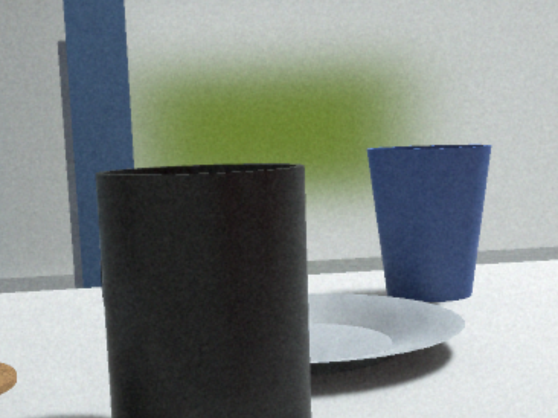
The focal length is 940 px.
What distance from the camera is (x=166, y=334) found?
0.34m

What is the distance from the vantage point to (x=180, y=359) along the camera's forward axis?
1.105 feet

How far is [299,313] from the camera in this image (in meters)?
0.36

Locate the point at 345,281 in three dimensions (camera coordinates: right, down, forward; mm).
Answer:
(54, 59, 763)

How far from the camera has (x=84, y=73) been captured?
1939 millimetres

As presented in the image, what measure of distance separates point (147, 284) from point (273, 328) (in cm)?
4.9

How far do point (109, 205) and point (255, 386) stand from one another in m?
0.09

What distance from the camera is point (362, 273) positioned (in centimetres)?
79.9

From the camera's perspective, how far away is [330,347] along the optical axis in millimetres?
521

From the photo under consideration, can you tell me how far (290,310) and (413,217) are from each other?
0.32 m

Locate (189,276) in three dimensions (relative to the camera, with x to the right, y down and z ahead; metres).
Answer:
(-0.032, 0.024, 0.334)

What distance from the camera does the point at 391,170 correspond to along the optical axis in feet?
2.15

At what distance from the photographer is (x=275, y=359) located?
347mm
